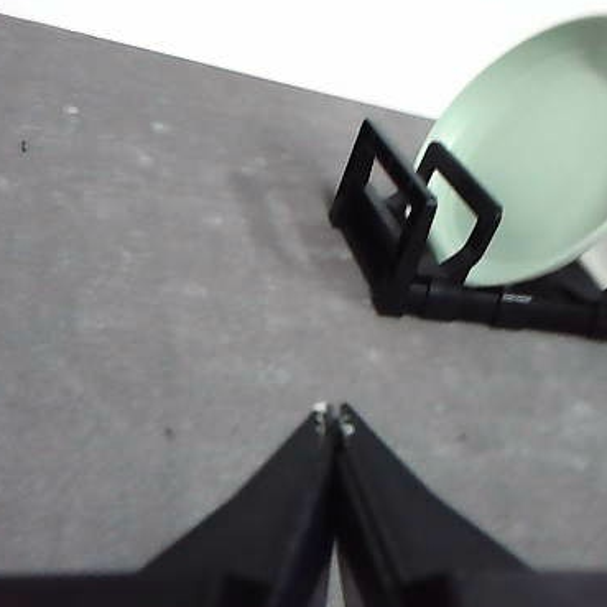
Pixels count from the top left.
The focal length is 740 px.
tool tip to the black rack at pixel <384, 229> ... 13.5 inches
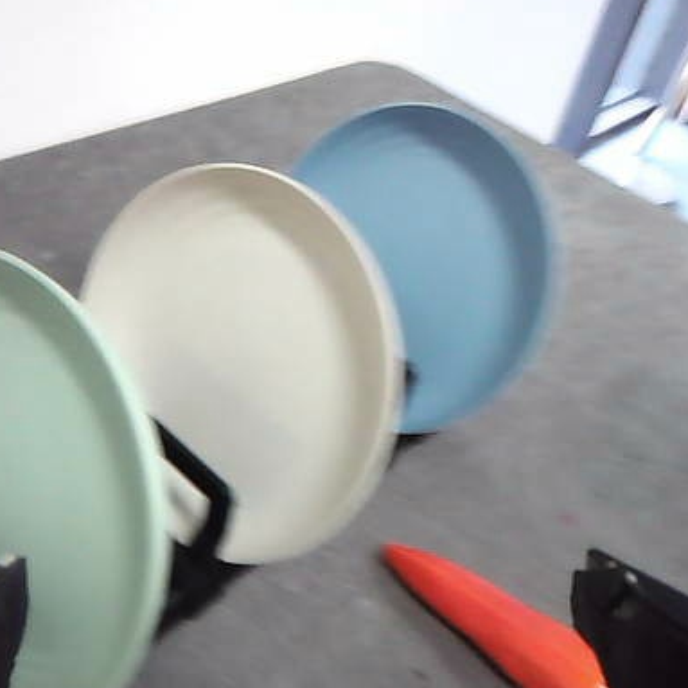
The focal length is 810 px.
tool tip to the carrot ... 12.9 inches
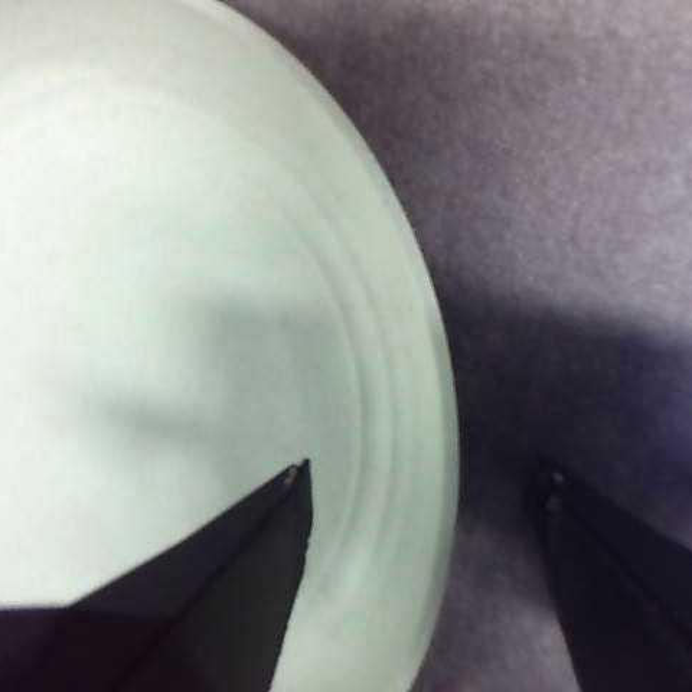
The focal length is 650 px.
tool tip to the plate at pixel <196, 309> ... 2.7 inches
